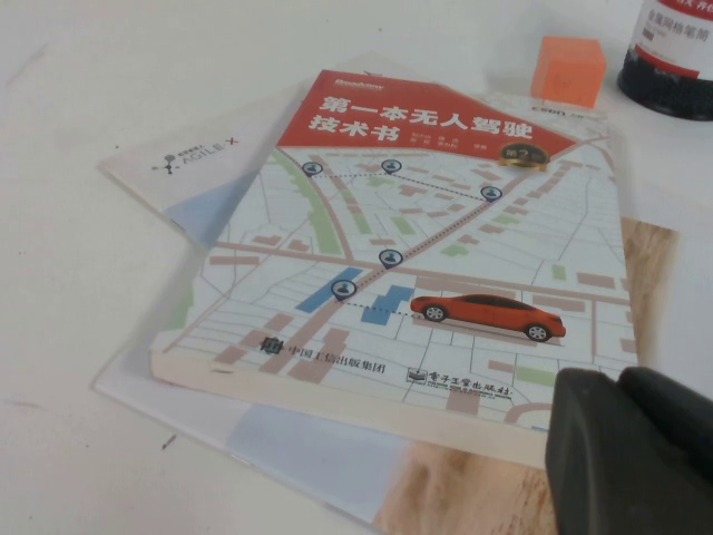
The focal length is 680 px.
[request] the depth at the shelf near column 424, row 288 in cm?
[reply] I can't answer that: there isn't a shelf in the photo.
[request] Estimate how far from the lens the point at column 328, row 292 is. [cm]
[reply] About 29.3 cm.
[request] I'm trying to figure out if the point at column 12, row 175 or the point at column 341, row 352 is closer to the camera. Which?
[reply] The point at column 341, row 352.
